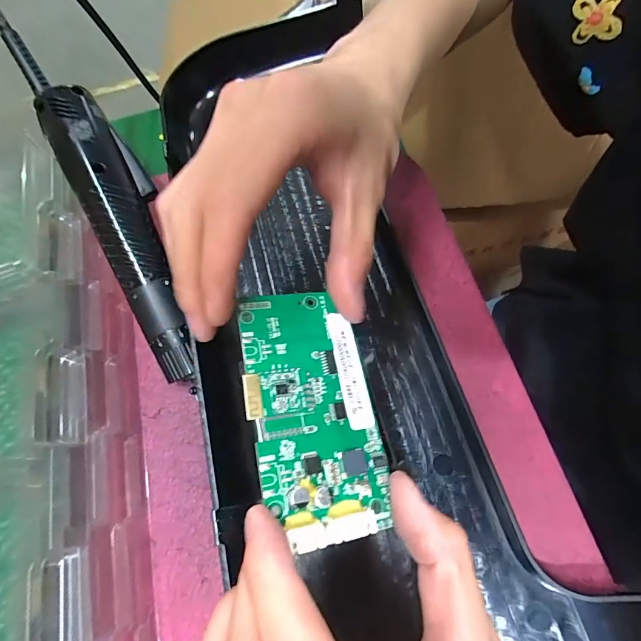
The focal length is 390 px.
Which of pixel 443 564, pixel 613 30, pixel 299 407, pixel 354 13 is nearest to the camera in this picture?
pixel 443 564

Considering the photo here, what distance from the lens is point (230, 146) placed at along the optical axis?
0.467ft

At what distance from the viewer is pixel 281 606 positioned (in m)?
0.102

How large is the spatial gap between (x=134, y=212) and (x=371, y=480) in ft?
0.686

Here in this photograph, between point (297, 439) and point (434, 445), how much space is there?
0.116m

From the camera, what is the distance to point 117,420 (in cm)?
24.1

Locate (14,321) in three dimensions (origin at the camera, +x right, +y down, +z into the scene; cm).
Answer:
(-20.0, 0.1, 25.6)

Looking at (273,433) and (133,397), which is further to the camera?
(133,397)

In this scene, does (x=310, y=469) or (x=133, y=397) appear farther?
(x=133, y=397)

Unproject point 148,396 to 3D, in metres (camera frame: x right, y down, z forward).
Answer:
(-0.116, 0.051, 0.262)

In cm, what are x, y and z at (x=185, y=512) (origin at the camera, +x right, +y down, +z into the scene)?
(-8.0, 11.3, 23.0)

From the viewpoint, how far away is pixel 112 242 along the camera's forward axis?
0.789 feet

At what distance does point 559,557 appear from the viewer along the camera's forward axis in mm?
200

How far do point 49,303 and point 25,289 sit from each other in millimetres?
25

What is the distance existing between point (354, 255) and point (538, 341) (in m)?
0.348

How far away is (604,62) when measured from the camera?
24.4 cm

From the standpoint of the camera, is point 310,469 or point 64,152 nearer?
point 310,469

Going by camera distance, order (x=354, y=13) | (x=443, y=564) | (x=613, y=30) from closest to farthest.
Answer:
1. (x=443, y=564)
2. (x=613, y=30)
3. (x=354, y=13)

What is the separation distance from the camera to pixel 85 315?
248 mm

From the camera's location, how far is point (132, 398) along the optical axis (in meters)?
0.260

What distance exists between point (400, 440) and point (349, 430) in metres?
0.091

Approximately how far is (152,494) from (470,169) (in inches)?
19.63

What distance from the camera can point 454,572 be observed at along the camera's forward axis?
0.403 feet
